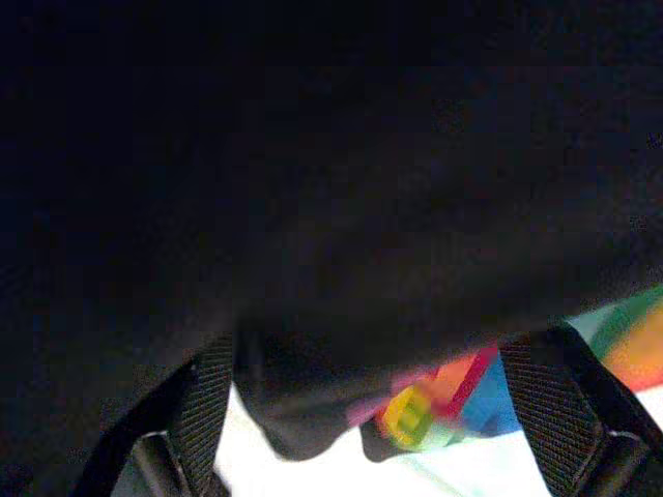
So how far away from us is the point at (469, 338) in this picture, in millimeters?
78 mm
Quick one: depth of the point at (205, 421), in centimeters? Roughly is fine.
8 cm
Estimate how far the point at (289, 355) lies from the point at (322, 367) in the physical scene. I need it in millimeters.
7 mm
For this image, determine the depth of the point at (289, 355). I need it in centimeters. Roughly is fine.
9 cm
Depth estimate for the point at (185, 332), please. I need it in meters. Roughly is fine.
0.08 m
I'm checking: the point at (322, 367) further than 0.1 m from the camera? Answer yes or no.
no
